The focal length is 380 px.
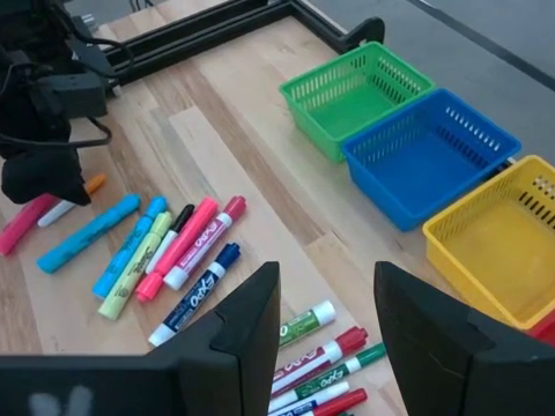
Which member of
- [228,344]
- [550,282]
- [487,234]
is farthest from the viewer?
[487,234]

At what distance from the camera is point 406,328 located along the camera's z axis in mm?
82

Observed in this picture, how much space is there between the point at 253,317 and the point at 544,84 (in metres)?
2.132

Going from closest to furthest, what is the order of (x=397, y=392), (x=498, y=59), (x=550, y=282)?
(x=397, y=392) → (x=550, y=282) → (x=498, y=59)

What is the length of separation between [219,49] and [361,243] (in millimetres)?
396

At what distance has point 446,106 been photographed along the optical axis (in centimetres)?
42.2

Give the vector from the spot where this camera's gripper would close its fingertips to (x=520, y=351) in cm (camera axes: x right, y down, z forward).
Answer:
(2.3, 0.3, -5.2)

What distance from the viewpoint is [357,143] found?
0.402m

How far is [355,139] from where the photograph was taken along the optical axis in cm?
39.4

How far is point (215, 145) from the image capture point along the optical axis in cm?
48.4

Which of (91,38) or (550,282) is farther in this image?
(91,38)

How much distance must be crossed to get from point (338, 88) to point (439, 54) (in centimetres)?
168.7

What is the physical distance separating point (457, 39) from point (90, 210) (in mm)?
2080

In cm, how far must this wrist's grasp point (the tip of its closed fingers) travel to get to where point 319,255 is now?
28.2

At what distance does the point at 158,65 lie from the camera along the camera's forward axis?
0.574 meters

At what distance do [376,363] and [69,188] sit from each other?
351 mm

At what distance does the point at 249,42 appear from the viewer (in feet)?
1.963

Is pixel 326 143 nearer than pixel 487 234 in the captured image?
No

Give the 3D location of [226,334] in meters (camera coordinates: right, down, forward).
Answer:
(-0.009, 0.022, 0.065)

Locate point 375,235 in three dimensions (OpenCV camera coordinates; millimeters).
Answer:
(104, 29, 394)

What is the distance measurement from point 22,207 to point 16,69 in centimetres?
18.3

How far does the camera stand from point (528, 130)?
1.557 metres

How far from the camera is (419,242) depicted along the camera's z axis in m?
0.386

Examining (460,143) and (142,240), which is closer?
(142,240)

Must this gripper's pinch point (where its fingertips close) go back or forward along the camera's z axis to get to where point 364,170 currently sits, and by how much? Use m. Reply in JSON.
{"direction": "forward", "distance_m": 0.262}

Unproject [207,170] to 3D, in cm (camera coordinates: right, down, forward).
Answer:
(-8.5, -4.6, 46.3)

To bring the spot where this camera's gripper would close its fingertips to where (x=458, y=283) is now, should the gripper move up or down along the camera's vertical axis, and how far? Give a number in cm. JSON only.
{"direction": "down", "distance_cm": 5.0}
